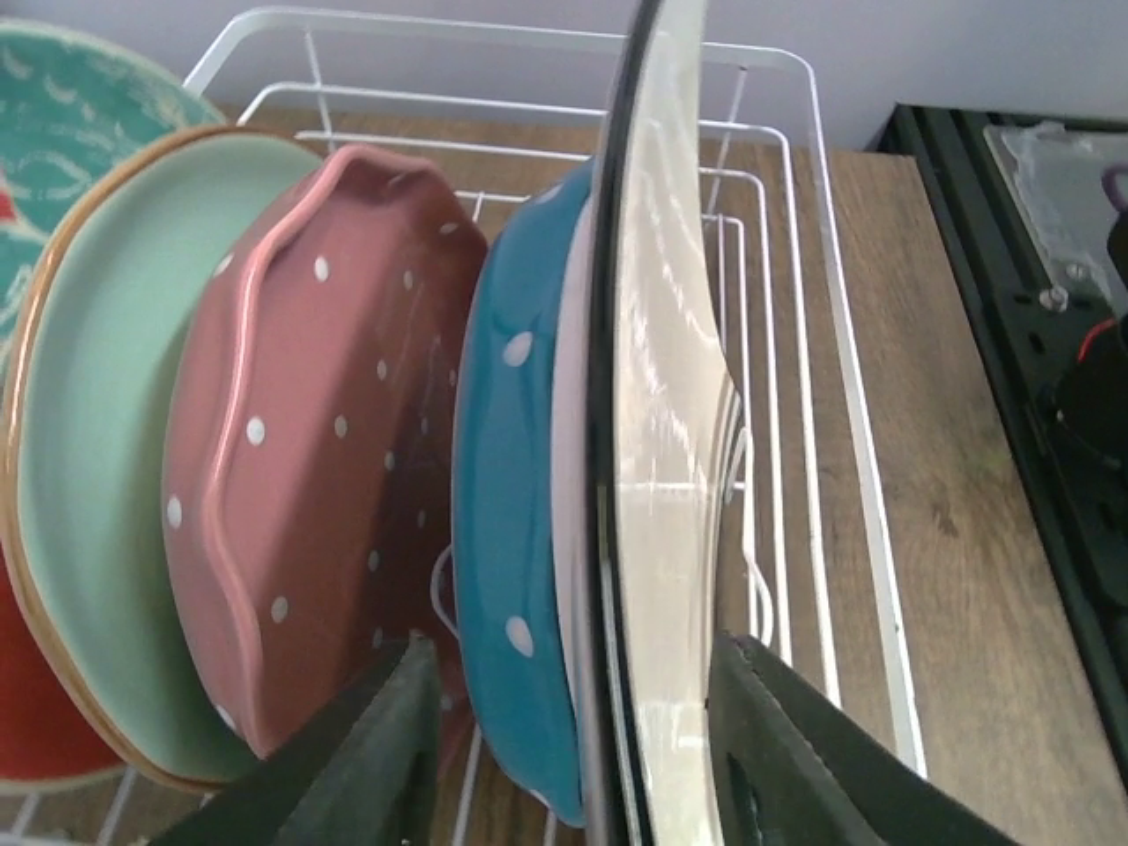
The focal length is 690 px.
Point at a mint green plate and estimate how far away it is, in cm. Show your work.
Position in the image: (92, 388)
Opposite edges: (111, 744), (178, 147)
Size in the image = √((178 - 111)² + (744 - 147)²) = 601 px
Actual size ≈ 14.1 cm
Distance = focal length × actual size / size in the image = 690 × 14.1 / 601 = 16.2 cm
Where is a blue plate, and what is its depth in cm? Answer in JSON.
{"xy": [503, 418], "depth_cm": 13.6}
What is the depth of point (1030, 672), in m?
0.29
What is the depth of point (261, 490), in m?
0.16
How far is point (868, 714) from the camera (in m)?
0.28
